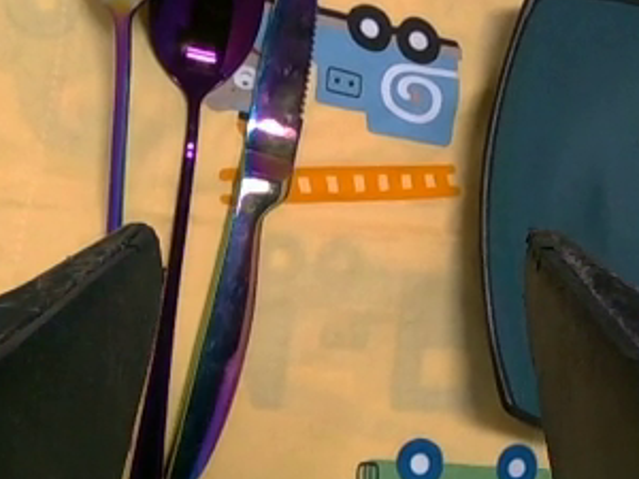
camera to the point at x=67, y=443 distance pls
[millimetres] 110 millimetres.
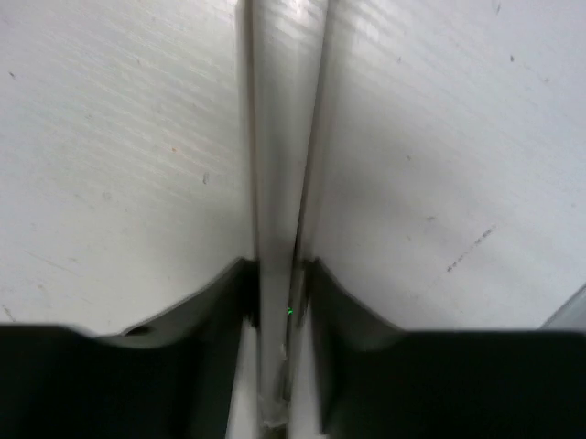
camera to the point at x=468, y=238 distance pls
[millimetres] 142 millimetres.
